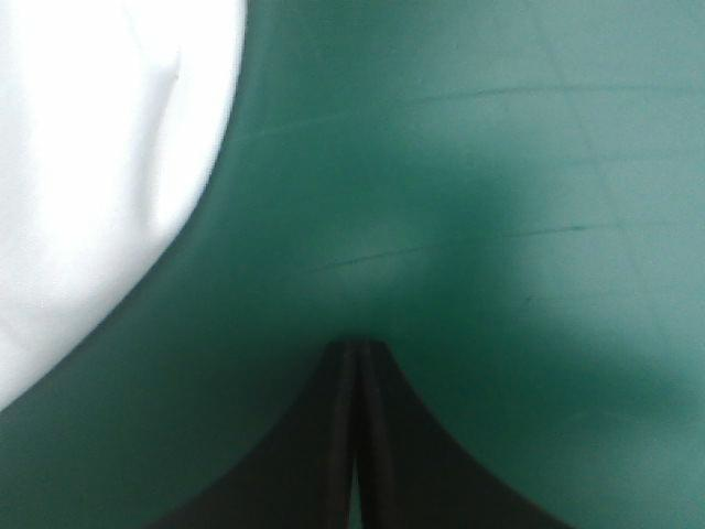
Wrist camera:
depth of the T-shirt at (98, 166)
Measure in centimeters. Approximately 11.8 cm.
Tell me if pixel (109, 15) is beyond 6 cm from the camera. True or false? True.
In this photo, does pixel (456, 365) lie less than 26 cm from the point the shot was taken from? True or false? True.
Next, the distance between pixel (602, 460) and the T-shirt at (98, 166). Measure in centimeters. Approximately 12.1 cm.
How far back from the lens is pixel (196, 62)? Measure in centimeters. Approximately 11.4 cm.
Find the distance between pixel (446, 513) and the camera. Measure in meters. Approximately 0.062 m.
